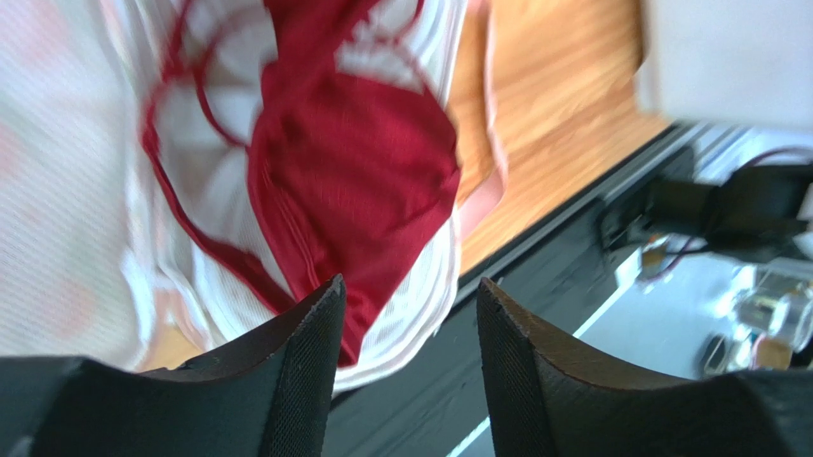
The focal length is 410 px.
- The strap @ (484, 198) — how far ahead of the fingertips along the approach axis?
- About 14.6 centimeters.
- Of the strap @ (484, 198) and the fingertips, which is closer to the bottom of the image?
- The fingertips.
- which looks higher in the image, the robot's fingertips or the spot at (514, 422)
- The robot's fingertips.
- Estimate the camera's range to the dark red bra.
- About 21.8 centimeters.
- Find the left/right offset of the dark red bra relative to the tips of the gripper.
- Left 3.1 centimeters.
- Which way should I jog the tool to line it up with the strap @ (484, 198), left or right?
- Right.
